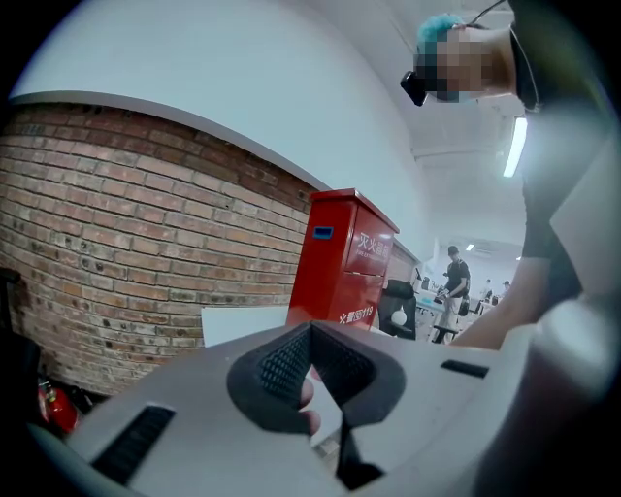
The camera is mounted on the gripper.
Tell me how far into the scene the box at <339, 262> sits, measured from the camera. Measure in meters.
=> Approx. 0.385 meters.
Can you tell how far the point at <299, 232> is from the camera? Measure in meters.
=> Approx. 0.806 meters.
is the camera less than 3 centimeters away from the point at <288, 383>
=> Nope.
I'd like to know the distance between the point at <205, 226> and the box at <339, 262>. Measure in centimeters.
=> Approx. 52.3 centimeters.
